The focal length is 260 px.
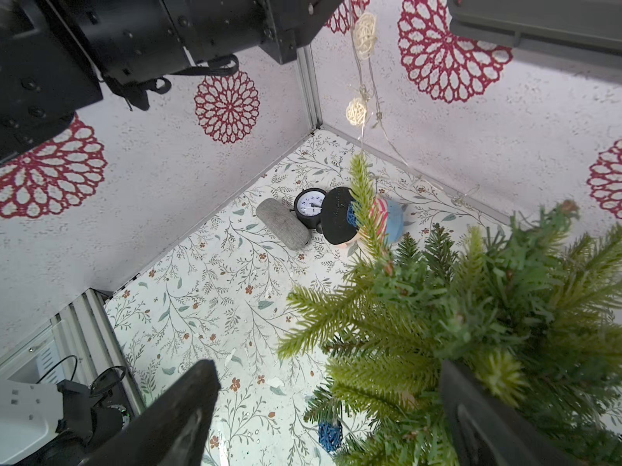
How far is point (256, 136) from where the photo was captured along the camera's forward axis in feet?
2.479

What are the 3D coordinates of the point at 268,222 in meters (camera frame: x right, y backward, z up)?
(-0.096, -0.616, 0.024)

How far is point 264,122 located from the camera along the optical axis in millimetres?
749

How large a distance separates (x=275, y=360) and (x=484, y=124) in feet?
1.884

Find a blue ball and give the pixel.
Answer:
(329, 437)

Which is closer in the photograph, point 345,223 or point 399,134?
point 345,223

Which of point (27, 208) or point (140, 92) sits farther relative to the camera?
point (27, 208)

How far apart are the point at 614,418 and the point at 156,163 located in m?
0.913

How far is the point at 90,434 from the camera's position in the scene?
396 mm

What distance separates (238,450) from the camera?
426mm

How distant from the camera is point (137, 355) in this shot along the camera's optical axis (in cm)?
54.6

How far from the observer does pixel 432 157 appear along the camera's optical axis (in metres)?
0.613

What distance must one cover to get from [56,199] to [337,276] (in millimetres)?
557

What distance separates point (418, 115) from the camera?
0.570 meters

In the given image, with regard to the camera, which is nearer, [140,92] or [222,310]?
[140,92]

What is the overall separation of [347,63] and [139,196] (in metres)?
0.575

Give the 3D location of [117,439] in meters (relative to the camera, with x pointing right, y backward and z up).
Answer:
(-0.045, -0.065, -0.045)

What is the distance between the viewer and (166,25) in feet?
0.529
